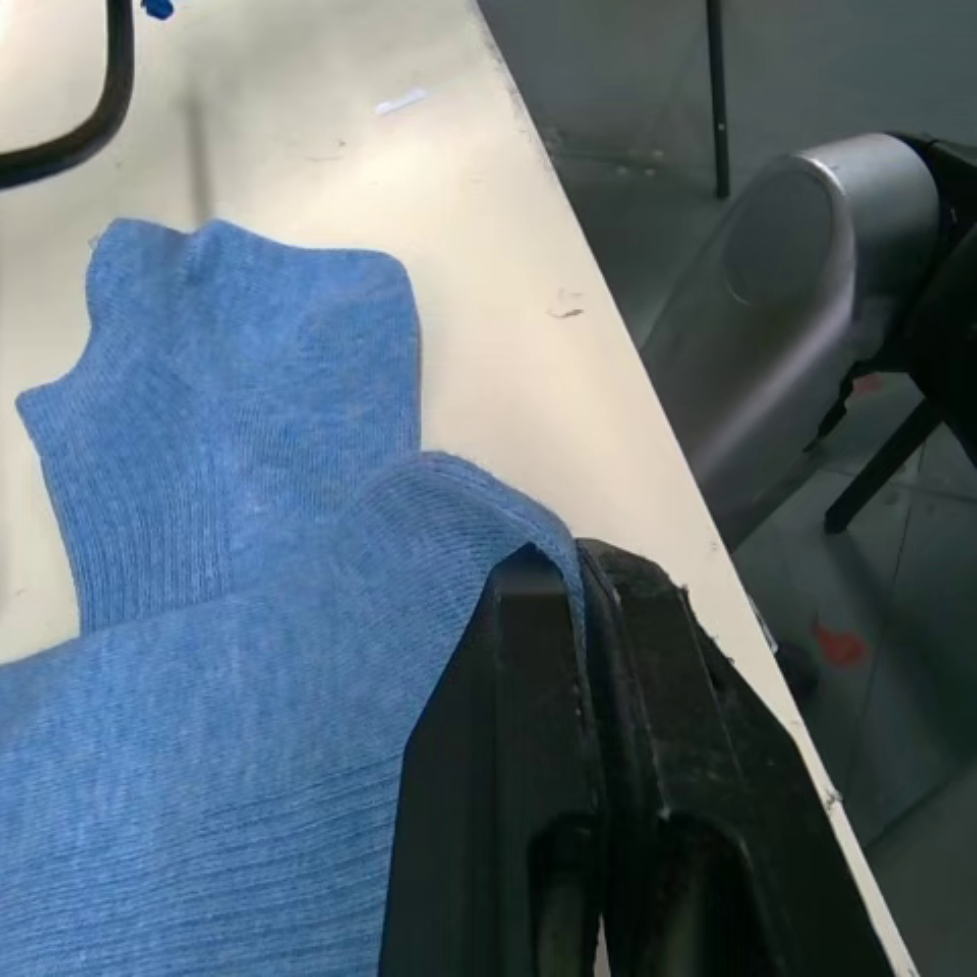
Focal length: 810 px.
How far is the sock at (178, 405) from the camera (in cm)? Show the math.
Actual size ≈ 8.6 cm
Opposite edges: (35, 445), (418, 340)
Apparent size = √((418 − 35)² + (445 − 340)²) = 397 px
Distance from the camera = focal length × actual size / apparent size = 810 × 8.6 / 397 = 17.5 cm
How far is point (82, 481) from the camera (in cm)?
15.9
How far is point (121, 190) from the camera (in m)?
0.272
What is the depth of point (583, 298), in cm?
19.0
